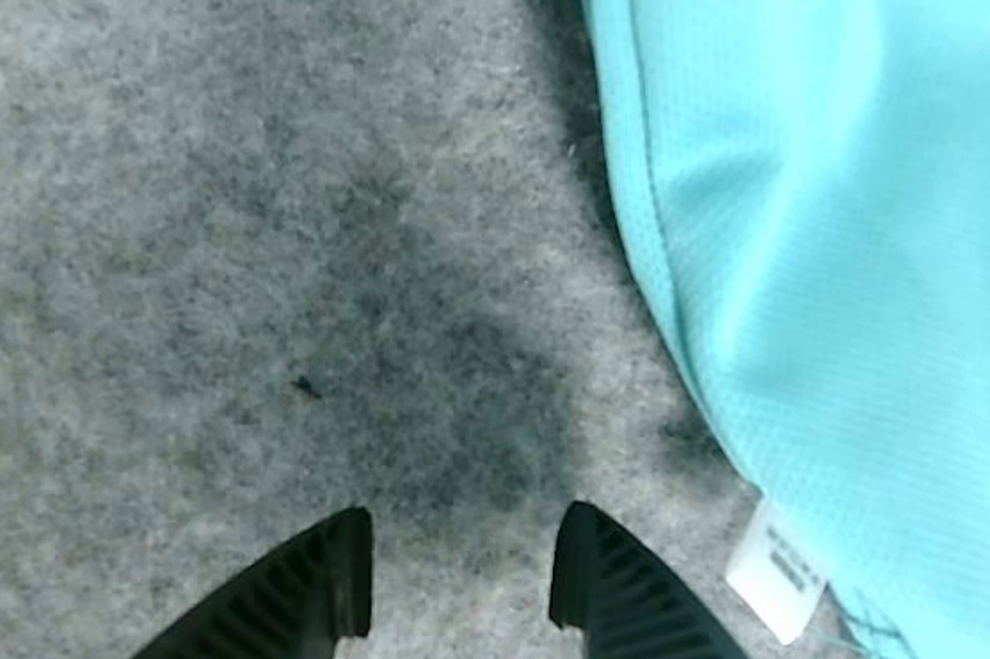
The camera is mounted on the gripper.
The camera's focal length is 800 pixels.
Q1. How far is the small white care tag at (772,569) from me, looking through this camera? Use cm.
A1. around 13.8 centimetres

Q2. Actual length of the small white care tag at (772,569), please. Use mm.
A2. around 17 millimetres

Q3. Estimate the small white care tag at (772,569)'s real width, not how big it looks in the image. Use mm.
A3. around 12 millimetres

